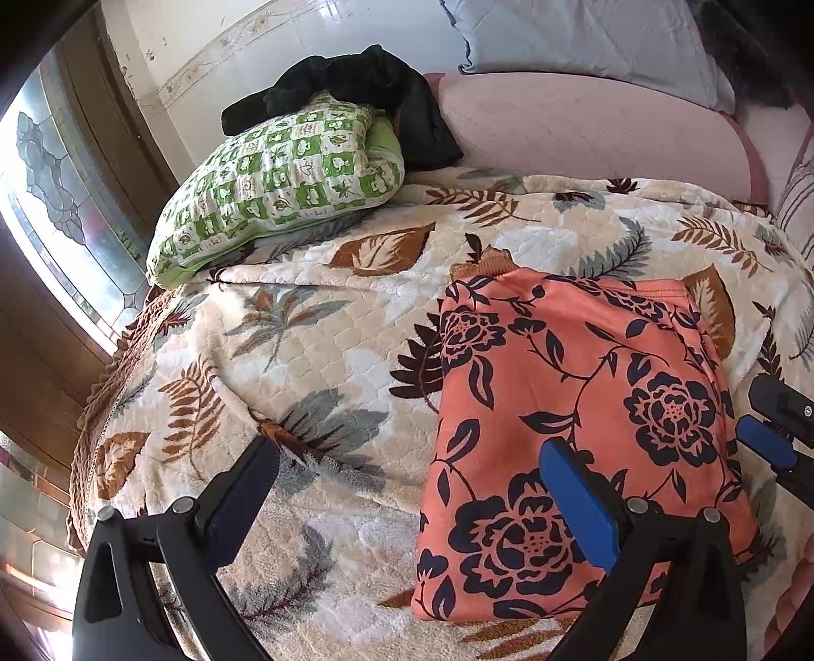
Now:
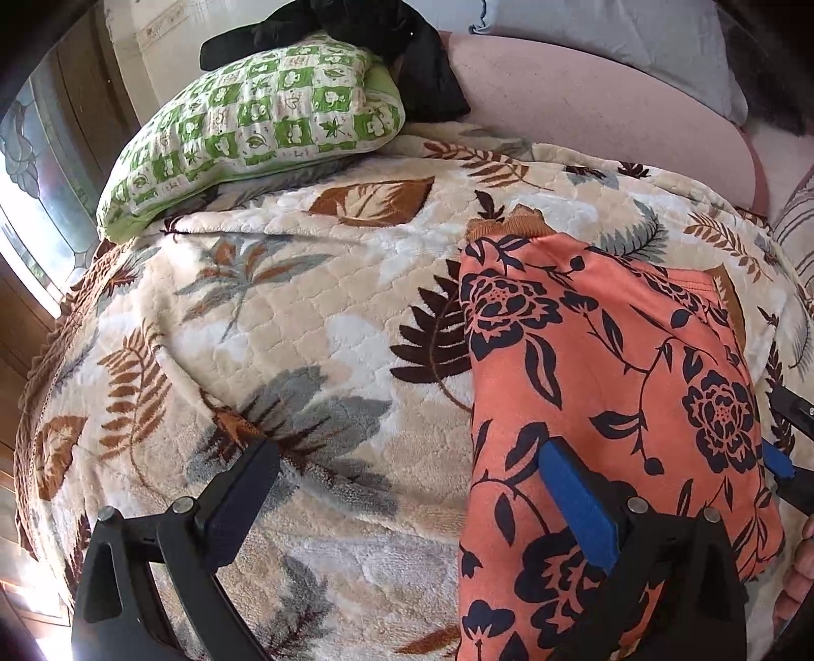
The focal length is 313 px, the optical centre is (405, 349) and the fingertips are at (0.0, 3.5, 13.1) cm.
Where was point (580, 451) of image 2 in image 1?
[508, 441]
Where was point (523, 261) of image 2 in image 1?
[488, 296]
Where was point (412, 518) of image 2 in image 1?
[394, 494]
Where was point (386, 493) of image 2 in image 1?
[378, 477]
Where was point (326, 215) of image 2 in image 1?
[343, 267]
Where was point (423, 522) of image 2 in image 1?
[402, 498]
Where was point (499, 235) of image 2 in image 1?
[470, 277]
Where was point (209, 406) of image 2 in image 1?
[255, 419]
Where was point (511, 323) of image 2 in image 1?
[465, 348]
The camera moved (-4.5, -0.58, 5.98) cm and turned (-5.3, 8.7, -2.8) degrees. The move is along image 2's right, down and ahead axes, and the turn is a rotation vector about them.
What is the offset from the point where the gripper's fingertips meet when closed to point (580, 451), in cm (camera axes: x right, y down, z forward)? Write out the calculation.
In image 1: (508, 441)
Lens distortion: too large to triangulate
Estimated depth ≈ 11.2 cm
Right of the camera ≈ 7.4 cm
Down from the camera ≈ 4.3 cm
Offset = (right, down, depth) - fingertips = (7.4, 4.3, 11.2) - (0.0, 3.5, 13.1) = (7.4, 0.8, -1.9) cm
Between the fingers? no
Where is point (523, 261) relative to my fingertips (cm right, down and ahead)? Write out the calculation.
In image 1: (488, 296)
Lens distortion: too large to triangulate
Estimated depth ≈ 19.2 cm
Right of the camera ≈ 7.9 cm
Down from the camera ≈ -5.9 cm
Offset = (right, down, depth) - fingertips = (7.9, -5.9, 19.2) - (0.0, 3.5, 13.1) = (7.9, -9.4, 6.1) cm
Between the fingers? no
